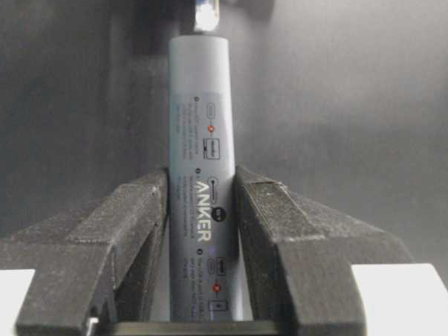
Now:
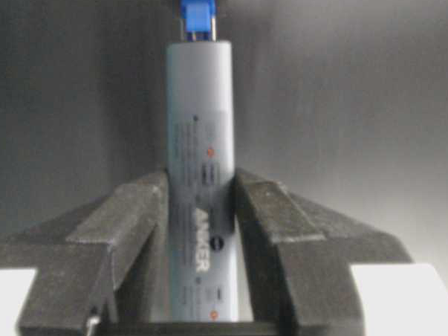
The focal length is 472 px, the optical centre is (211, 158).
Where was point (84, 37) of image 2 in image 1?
[109, 10]
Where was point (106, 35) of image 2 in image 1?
[129, 12]
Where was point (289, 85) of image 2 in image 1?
[274, 87]
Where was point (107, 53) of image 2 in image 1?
[126, 26]
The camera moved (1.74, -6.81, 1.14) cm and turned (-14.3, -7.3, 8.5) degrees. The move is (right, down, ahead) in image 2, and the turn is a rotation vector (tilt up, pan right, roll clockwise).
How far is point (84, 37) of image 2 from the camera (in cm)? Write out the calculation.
Match in image 1: (109, 10)
Lens distortion: small
Without the rotation = (109, 10) rotated by (14.3, 7.3, -8.5) degrees = (131, -113)
Disparity in y = -113 − 37 = -150 px
Pixels from centre = -113 − 158 = -271 px
Depth = (focal length × move down − pixels from centre × move ahead) ÷ disparity = (472 × (-6.81) − (-271) × 1.14) ÷ (-150) = (-3214.32 − (-308.94)) ÷ (-150) = -2905.38 ÷ (-150) = 19.4 cm
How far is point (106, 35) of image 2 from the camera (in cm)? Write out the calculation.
Match in image 1: (129, 12)
Lens distortion: small
Without the rotation = (129, 12) rotated by (14.3, 7.3, -8.5) degrees = (152, -115)
Disparity in y = -115 − 35 = -150 px
Pixels from centre = -115 − 158 = -273 px
Depth = (focal length × move down − pixels from centre × move ahead) ÷ disparity = (472 × (-6.81) − (-273) × 1.14) ÷ (-150) = (-3214.32 − (-311.22)) ÷ (-150) = -2903.1 ÷ (-150) = 19.4 cm
